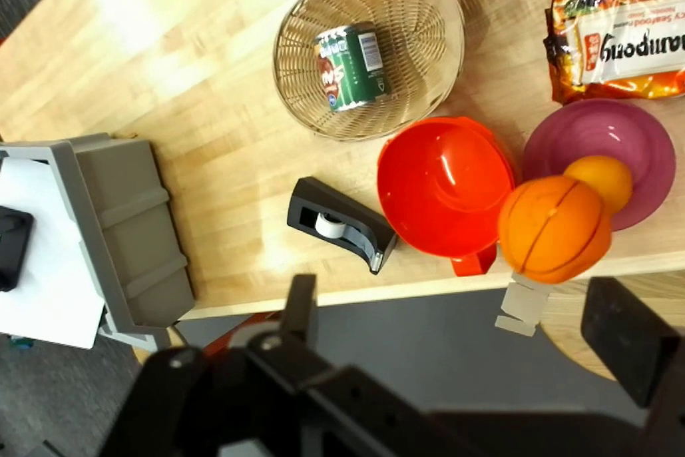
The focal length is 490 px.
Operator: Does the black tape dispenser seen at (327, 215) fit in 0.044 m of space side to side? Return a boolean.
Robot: False
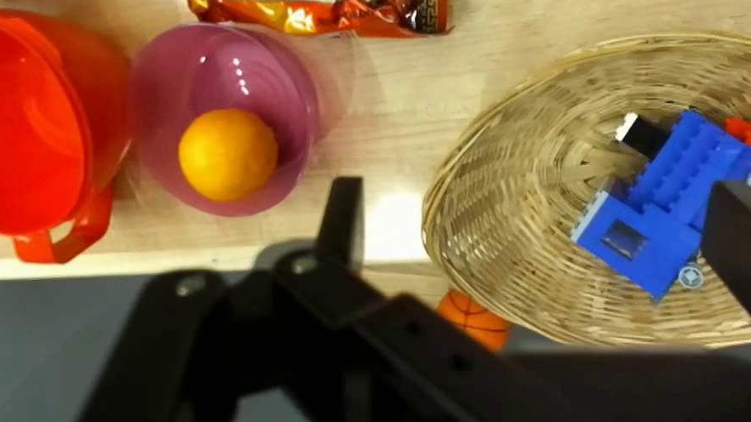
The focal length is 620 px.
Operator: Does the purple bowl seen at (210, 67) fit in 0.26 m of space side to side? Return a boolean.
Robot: True
